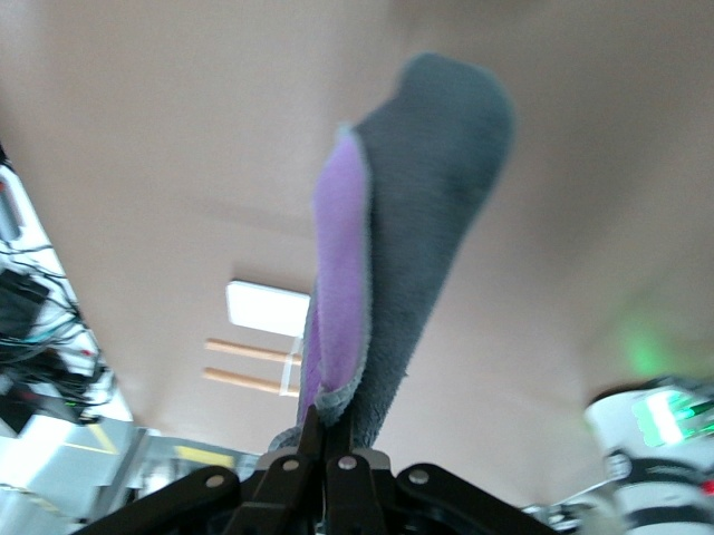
**Question:** Are the camera and the spot at pixel (94, 28) less than 20 centimetres apart? Return a boolean.
**Answer:** false

**Question:** Distance of the towel at pixel (392, 256) relative to the spot at pixel (208, 44), in centimetres? Tell me briefly.
**Answer:** About 34.9 centimetres, straight-line.

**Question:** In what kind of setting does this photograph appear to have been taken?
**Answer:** An indoor robotics workspace

**Question:** Compute the depth of the spot at pixel (158, 128) in camera coordinates. Report lengths in centimetres. Tell me briefly.
**Answer:** Estimated at 47.7 centimetres.

**Question:** With the towel at pixel (392, 256) as zero, what's the depth of the spot at pixel (547, 250), in centimetres? Tell me briefly.
**Answer:** My estimate is 35.3 centimetres.

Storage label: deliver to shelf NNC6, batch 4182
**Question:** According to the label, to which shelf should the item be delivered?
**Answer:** Shelf NNC6

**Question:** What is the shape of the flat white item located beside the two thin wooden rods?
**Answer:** The flat white item is rectangular with rounded corners.

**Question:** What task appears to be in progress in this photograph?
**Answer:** A gripper appears to be holding up and handling a grey and purple cloth.

